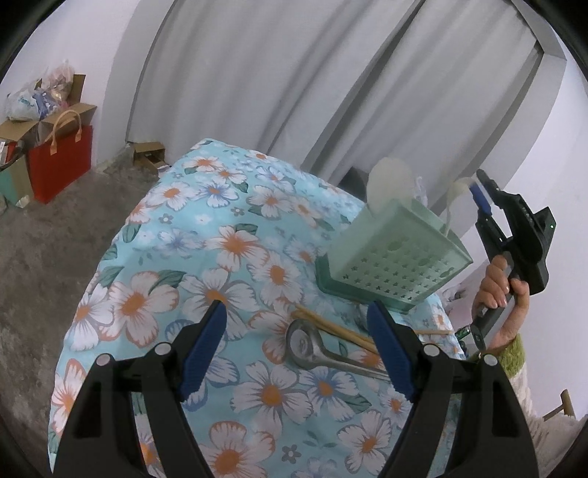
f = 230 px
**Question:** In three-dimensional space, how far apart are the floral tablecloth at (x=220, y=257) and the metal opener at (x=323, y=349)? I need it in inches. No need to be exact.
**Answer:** Approx. 5 inches.

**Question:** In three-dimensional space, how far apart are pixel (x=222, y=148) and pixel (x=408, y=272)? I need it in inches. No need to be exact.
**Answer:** Approx. 16 inches.

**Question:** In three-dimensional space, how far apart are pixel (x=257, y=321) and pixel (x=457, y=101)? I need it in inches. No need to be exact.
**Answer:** Approx. 61 inches.

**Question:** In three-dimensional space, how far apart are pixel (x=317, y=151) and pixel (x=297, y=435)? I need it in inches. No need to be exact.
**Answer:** Approx. 48 inches.

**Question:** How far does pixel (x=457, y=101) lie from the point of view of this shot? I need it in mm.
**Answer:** Approx. 880 millimetres.

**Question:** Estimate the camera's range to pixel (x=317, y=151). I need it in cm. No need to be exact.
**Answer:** Approx. 115 centimetres.

